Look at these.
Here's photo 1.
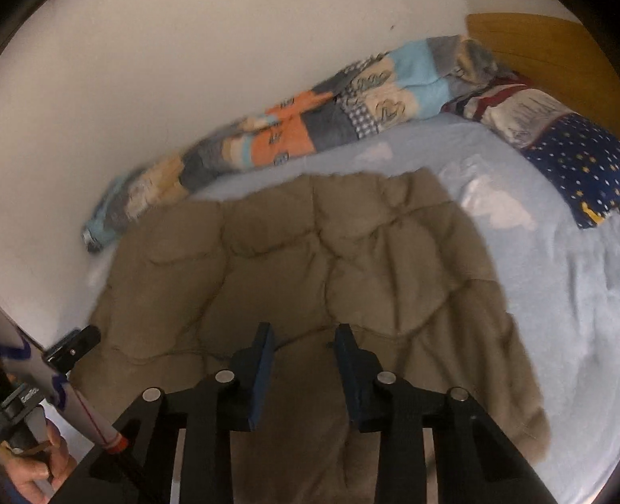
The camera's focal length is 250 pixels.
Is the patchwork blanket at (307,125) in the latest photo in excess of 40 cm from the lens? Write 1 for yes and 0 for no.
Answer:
1
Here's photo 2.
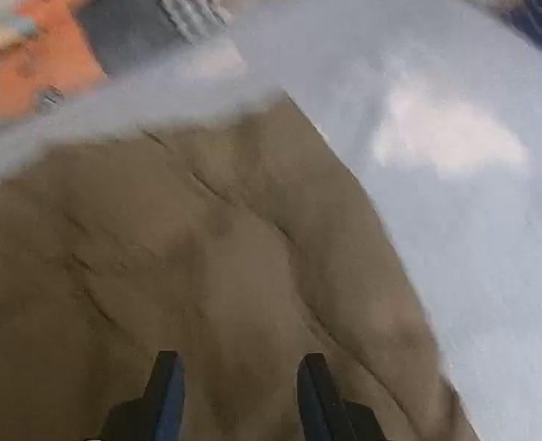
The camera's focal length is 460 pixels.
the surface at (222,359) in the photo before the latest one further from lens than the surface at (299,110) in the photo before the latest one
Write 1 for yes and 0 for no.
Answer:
0
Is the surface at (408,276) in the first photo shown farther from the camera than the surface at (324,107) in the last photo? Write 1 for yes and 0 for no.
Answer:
0
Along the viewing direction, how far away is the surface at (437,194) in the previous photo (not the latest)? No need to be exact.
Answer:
~22 cm
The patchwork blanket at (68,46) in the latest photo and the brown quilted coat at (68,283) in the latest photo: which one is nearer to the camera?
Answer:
the brown quilted coat
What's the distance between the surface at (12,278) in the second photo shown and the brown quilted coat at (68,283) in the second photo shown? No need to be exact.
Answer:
~3 cm
